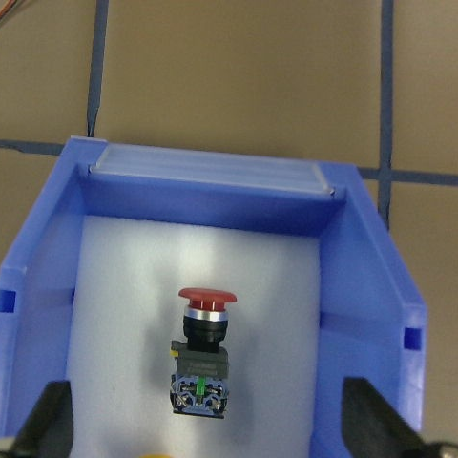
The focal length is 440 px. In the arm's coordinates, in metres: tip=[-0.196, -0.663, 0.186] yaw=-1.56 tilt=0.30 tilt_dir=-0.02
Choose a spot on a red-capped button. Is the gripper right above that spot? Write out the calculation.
Red-capped button: at (204, 300)
Where the gripper would land: (190, 356)
Offset right in the picture ≈ 0.009 m
Offset up in the picture ≈ 0.035 m
Picture right, in the arm's axes = (cos(yaw), sin(yaw)) = (cos(-1.56), sin(-1.56)) = (0.011, -1.000)
Picture up, in the arm's axes = (-sin(yaw), cos(yaw)) = (1.000, 0.011)
Move = offset right × picture right + offset up × picture up = 0.009 × (0.011, -1.000) + 0.035 × (1.000, 0.011) = (0.035, -0.009) m
New position = tip + move = (-0.196, -0.663) + (0.035, -0.009) = (-0.161, -0.672) m
Length of the move = √(0.035² + (-0.009)²) = 0.036 m
Lined up (within 0.02 m)? 0.036 ≥ 0.02, so no
